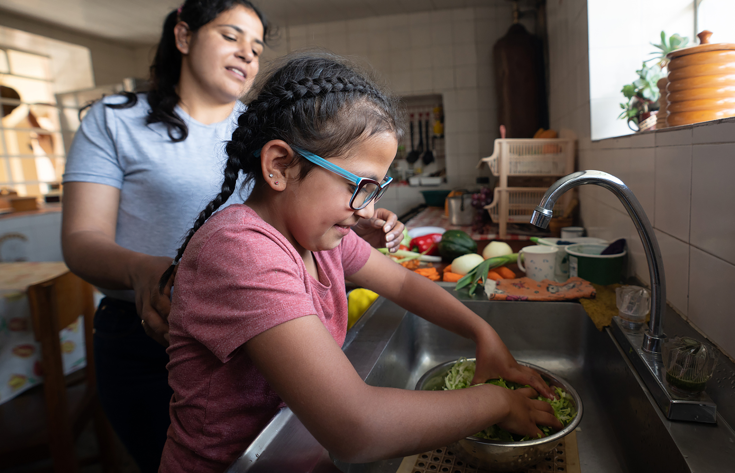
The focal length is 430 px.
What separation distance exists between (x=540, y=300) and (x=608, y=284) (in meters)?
0.23

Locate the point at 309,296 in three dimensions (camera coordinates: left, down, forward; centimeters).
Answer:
(8, 8, 57)

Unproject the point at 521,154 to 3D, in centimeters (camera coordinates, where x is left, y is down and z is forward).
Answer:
(-88, -47, 246)

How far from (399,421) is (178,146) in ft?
3.09

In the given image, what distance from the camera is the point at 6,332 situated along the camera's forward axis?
5.73ft

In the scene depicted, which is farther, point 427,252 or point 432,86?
point 432,86

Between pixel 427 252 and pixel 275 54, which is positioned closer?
pixel 427 252

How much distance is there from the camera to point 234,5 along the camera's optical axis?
3.92 feet

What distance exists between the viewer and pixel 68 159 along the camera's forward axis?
1080 millimetres

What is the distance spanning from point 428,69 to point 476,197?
241 cm

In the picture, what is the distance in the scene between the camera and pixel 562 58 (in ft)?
9.20

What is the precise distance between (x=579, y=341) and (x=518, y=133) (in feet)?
10.0

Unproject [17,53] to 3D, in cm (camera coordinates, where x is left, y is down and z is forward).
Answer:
(391, -204, 483)

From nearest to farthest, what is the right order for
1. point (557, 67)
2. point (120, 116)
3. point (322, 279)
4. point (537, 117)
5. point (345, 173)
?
point (345, 173) → point (322, 279) → point (120, 116) → point (557, 67) → point (537, 117)

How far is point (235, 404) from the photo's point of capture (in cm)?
66

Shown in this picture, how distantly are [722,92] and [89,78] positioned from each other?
20.4 ft

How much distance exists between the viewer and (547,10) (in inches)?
132

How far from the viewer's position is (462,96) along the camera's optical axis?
4.59m

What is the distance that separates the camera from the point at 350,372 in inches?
21.3

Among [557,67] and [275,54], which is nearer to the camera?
[557,67]

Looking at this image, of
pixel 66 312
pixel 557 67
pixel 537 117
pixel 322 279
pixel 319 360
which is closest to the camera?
pixel 319 360

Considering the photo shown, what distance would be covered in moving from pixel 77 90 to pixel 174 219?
5.13 m

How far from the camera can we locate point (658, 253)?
0.72 meters
